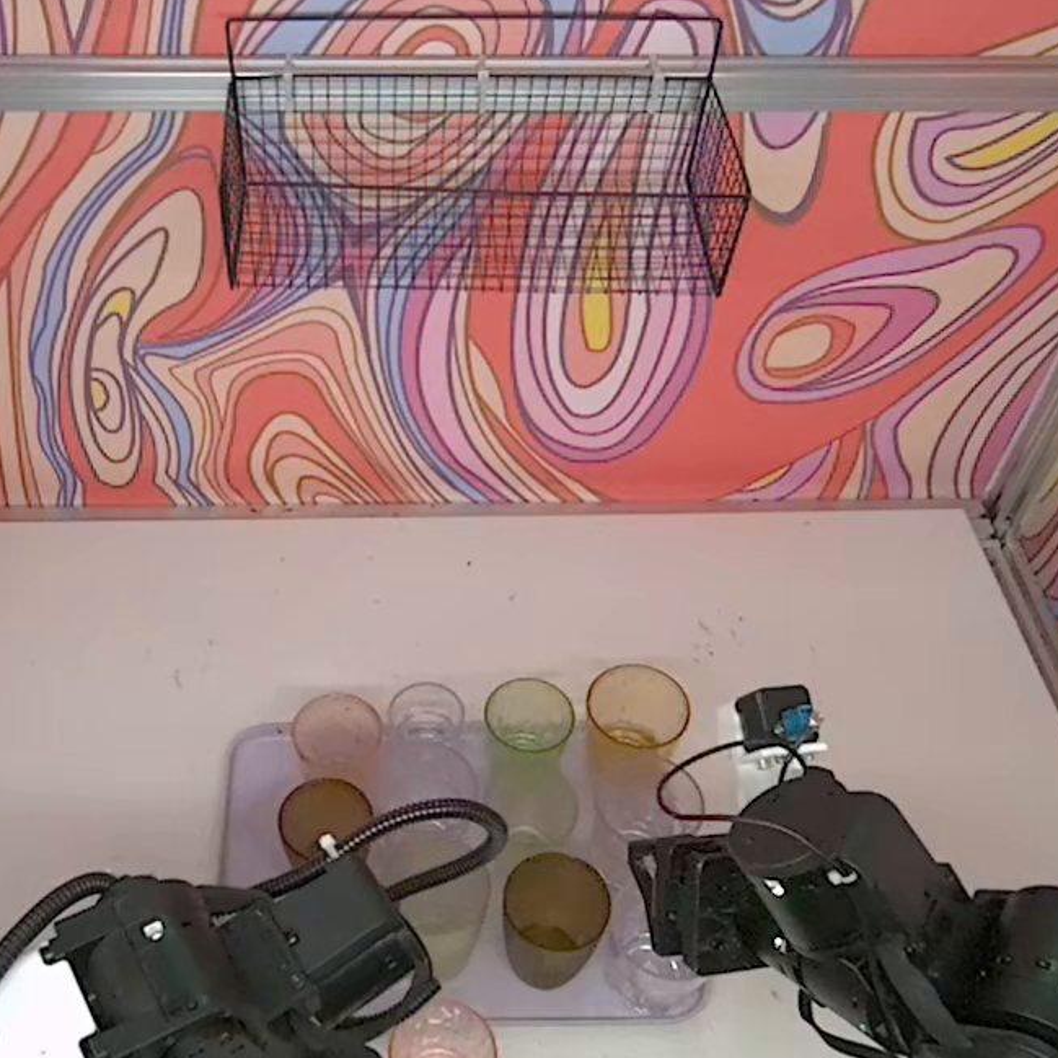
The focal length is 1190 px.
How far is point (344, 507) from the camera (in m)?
1.264
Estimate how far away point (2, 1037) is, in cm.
45.9
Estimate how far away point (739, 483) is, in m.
1.255
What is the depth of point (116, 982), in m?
0.479
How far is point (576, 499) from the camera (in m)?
1.267
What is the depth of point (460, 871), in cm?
63.1
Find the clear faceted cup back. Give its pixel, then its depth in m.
(672, 990), 0.854 m
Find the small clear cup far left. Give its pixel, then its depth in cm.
(426, 719), 103.0 cm
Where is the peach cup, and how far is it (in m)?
(338, 734), 1.013 m
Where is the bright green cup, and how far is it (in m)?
(529, 719), 1.036 m
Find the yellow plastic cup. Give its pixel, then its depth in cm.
(631, 706), 102.5 cm
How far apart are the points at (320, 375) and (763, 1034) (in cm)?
69.8
